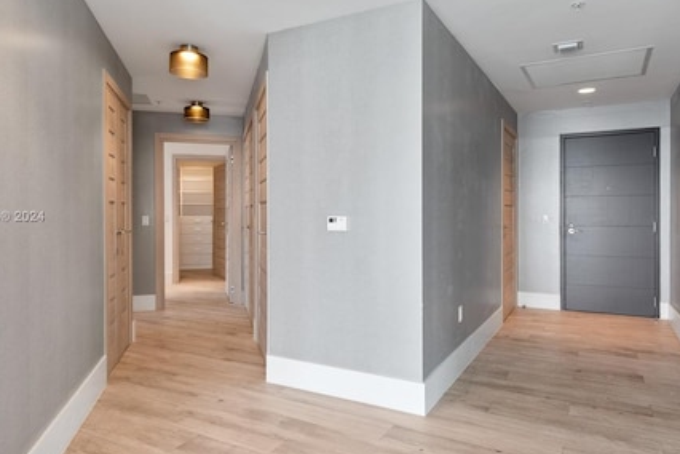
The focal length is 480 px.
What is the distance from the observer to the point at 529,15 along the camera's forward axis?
2959mm

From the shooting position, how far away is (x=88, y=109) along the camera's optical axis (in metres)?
2.95

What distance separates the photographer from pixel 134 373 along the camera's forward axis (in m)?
3.62

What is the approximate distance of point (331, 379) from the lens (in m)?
3.10

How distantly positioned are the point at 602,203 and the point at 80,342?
5502mm

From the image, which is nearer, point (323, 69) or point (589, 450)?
point (589, 450)

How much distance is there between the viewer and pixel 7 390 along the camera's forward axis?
1822mm

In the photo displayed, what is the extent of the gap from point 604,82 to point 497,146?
1115 millimetres

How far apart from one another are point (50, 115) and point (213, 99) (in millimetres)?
3144

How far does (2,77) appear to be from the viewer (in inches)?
70.4

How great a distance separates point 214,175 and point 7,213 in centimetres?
775

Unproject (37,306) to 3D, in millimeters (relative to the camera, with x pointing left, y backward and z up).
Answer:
(1312, -2136, -341)

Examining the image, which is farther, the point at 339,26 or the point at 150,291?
the point at 150,291

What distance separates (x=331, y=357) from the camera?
3.11 m

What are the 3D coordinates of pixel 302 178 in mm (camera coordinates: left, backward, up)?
(247, -3218, 327)

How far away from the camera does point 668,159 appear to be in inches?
206

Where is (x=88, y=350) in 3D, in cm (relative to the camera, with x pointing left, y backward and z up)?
(150, -295, -74)

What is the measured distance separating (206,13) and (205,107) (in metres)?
2.56

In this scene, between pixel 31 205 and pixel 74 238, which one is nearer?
pixel 31 205

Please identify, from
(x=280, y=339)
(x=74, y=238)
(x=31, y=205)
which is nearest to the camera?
(x=31, y=205)

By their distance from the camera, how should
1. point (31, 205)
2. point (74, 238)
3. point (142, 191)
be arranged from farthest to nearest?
point (142, 191)
point (74, 238)
point (31, 205)

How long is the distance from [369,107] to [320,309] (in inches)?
51.8

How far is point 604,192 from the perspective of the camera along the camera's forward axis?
5.65 meters
